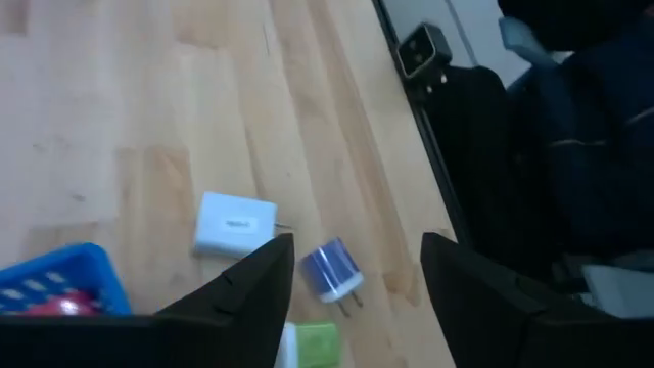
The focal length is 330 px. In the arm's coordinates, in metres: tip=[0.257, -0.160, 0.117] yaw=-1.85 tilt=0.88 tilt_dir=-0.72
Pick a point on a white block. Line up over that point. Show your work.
White block: pixel (235, 226)
Spot straight below the gripper: (256, 289)
Gap right in the picture ~ -0.022 m
Gap up in the picture ~ 0.033 m
Picture right, in the arm's axes = (cos(yaw), sin(yaw)) = (cos(-1.85), sin(-1.85)) = (-0.276, -0.961)
Picture up, in the arm's axes = (-sin(yaw), cos(yaw)) = (0.961, -0.276)
Move = gap right * picture right + gap up * picture up = -0.022 * (-0.276, -0.961) + 0.033 * (0.961, -0.276) = (0.038, 0.012) m
Target = tip + move = (0.257, -0.160) + (0.038, 0.012) = (0.295, -0.148) m
Length of the move = sqrt(0.038**2 + 0.012**2) = 0.040 m
Lined up before the move (within 0.02 m)? 0.040 >= 0.02, so no
